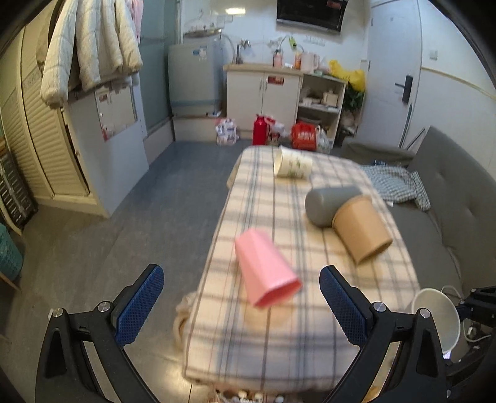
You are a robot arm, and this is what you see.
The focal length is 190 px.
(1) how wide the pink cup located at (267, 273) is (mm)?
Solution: 57 millimeters.
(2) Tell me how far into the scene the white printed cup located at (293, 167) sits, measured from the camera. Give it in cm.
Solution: 41.6 centimeters.
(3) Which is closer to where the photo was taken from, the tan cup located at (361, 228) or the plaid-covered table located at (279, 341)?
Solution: The plaid-covered table.
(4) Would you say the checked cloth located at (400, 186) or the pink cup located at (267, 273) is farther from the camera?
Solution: The checked cloth.
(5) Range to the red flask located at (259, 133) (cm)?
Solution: 154.9 centimeters.
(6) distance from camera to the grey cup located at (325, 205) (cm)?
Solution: 29.6 centimeters.
